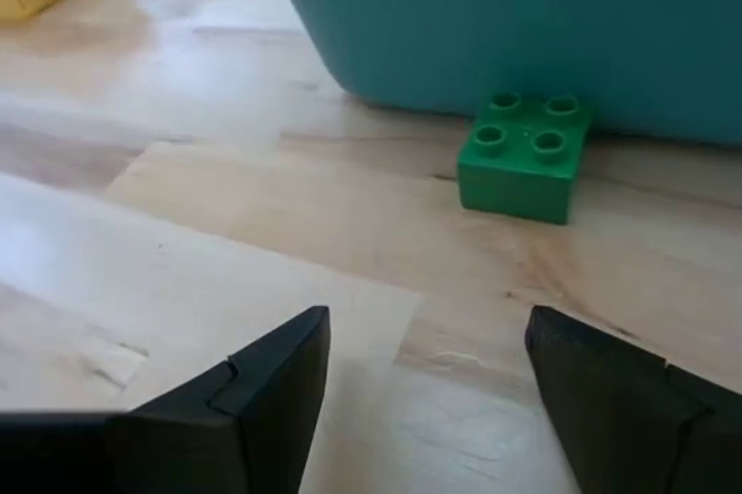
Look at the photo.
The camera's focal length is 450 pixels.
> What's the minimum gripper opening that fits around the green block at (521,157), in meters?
I'd estimate 0.032 meters.
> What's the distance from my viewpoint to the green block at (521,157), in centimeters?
It's 12.6 centimeters away.
